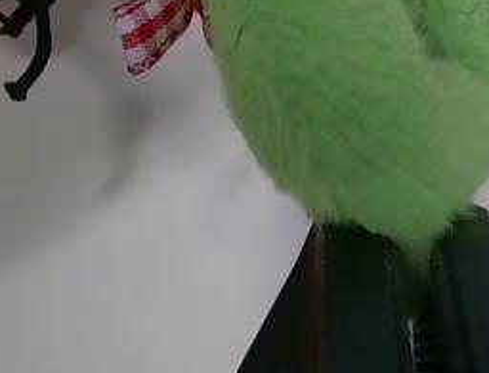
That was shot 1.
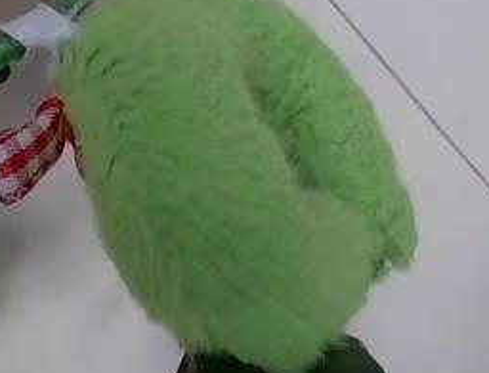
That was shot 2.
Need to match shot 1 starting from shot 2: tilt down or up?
down

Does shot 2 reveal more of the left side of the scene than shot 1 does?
no

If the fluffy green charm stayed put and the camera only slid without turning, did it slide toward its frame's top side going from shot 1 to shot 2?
yes

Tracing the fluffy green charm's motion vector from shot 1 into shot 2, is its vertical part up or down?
down

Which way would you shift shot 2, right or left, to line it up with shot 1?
right

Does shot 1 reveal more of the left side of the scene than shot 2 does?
yes

